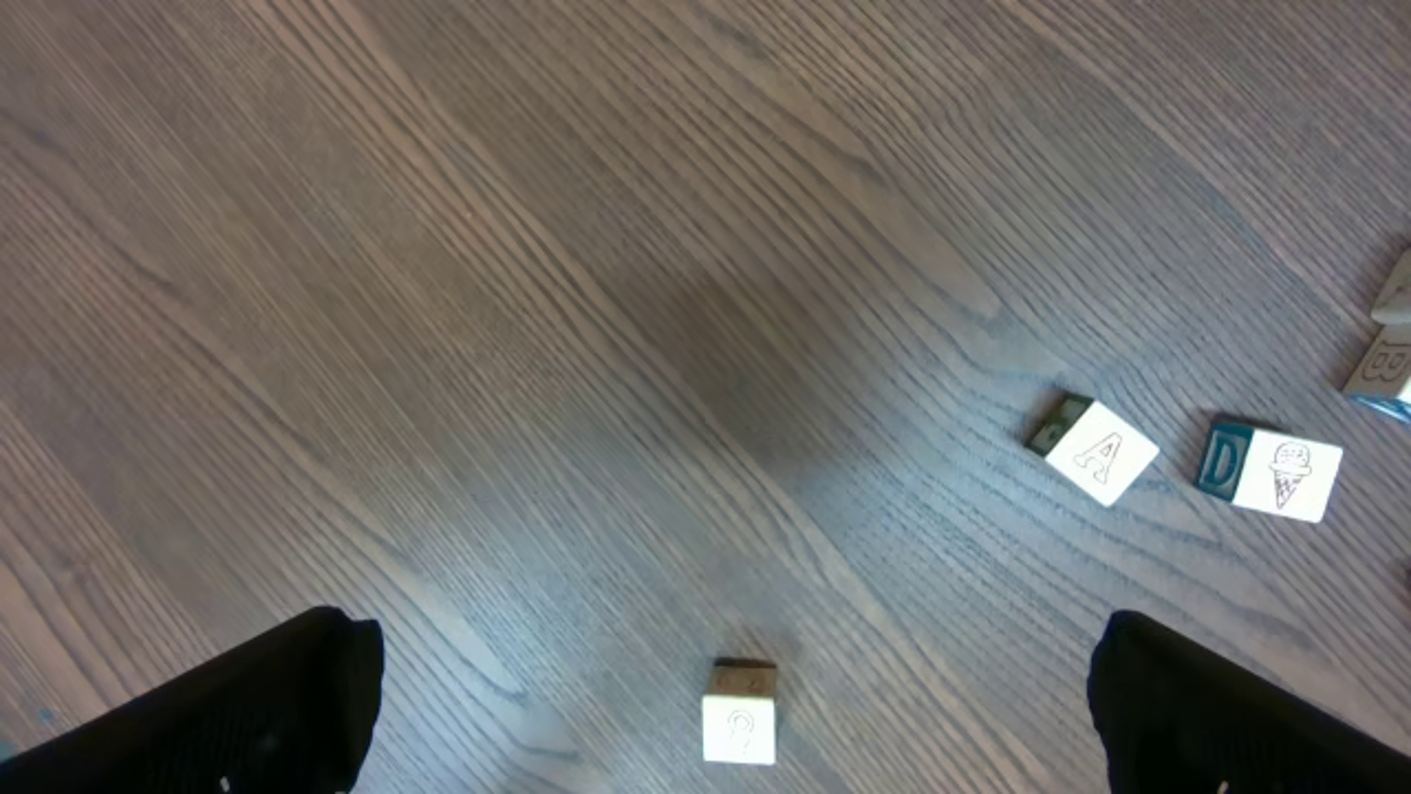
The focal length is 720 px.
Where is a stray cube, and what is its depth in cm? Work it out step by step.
Position in the image: (1090, 444)
Edge pixels: (1070, 477), (1116, 417)
Span in pixels = sqrt((1116 - 1070)^2 + (477 - 417)^2) = 76 px
Physical span: about 2.8 cm
Depth = focal length * physical span / span in pixels = 720 * 2.8 / 76 = 26.5 cm
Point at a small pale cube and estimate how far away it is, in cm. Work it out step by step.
Position in the image: (737, 704)
Edge pixels: (702, 715), (774, 715)
Span in pixels = 774 - 702 = 72 px
Physical span: about 3.1 cm
Depth = focal length * physical span / span in pixels = 720 * 3.1 / 72 = 31.0 cm
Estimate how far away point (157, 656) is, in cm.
38.2
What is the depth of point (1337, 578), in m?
0.29
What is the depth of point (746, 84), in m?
0.31
